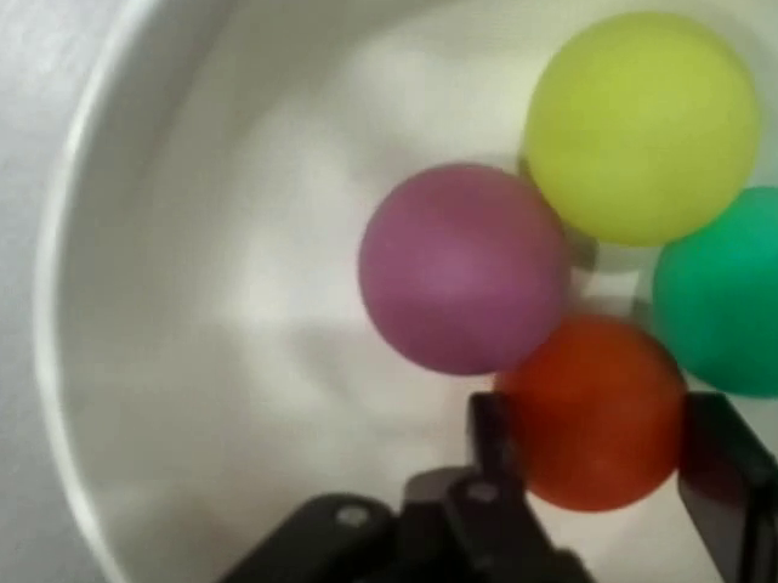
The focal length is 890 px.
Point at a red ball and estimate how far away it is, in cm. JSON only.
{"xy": [601, 418], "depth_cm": 16.3}
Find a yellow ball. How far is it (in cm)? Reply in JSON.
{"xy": [643, 128], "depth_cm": 14.7}
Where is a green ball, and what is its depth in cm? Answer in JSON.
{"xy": [767, 290], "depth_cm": 15.9}
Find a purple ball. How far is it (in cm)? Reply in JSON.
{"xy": [465, 269], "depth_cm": 15.8}
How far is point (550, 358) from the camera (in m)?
0.17
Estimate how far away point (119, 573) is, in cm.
14.6
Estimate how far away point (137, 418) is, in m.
0.15
